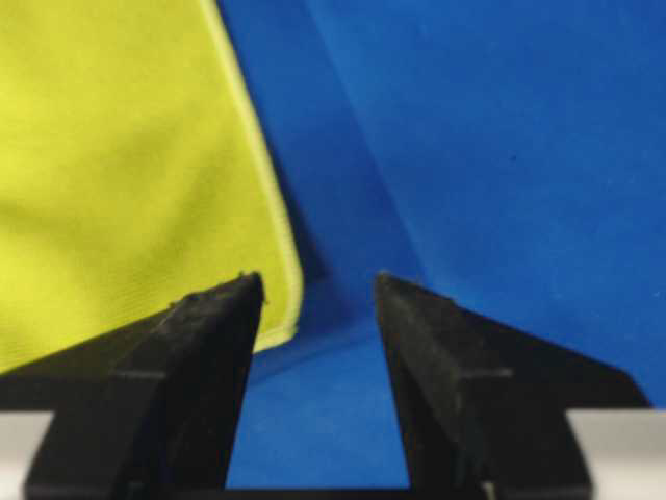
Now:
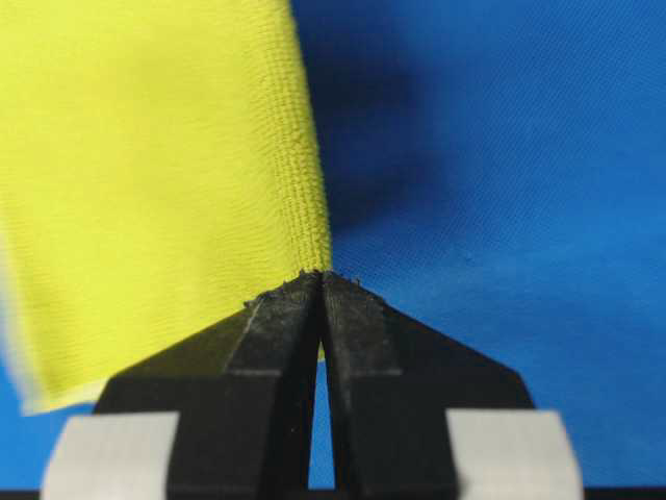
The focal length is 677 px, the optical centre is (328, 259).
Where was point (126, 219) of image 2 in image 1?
out of view
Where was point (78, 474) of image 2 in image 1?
out of view
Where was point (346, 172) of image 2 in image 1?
out of view
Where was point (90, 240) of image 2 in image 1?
out of view
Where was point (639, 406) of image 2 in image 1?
out of view
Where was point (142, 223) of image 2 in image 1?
out of view
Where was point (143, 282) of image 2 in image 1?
out of view
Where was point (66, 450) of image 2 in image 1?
out of view
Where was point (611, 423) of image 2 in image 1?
out of view
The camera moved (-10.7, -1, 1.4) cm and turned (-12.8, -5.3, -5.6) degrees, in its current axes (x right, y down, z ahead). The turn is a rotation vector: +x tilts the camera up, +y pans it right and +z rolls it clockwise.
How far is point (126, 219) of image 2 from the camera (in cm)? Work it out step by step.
Match in image 1: out of view, so can't triangulate
Depth ≈ 20.6 cm
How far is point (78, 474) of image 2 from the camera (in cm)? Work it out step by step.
Match in image 1: out of view, so can't triangulate
Depth ≈ 6.3 cm
